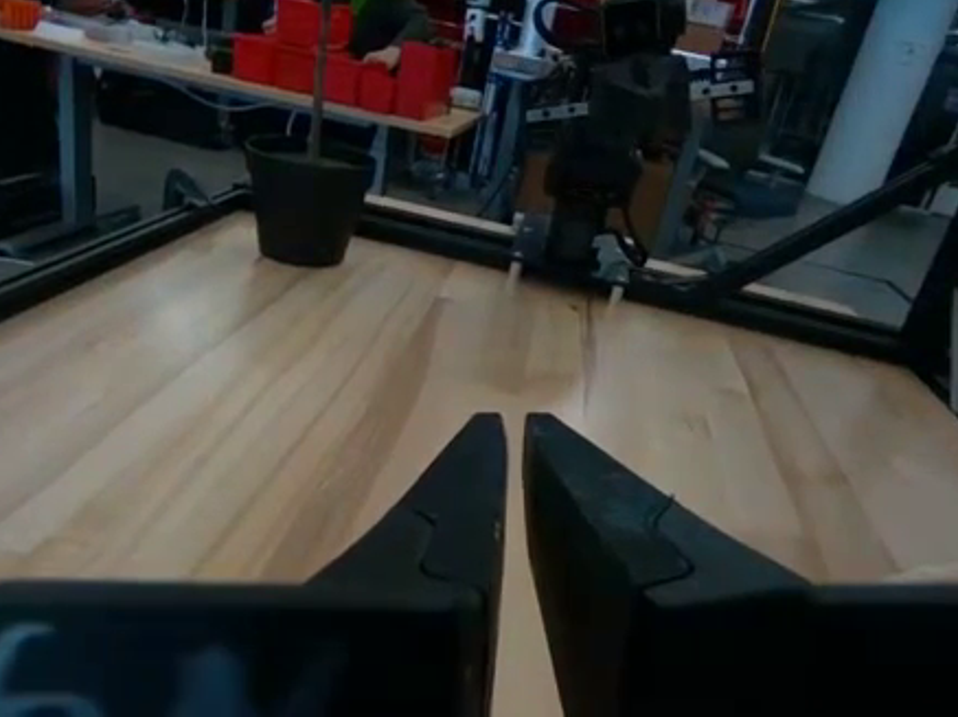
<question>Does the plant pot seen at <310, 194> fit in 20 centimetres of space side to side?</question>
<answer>Yes</answer>
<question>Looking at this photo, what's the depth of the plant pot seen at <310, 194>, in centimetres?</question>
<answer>62.4 centimetres</answer>
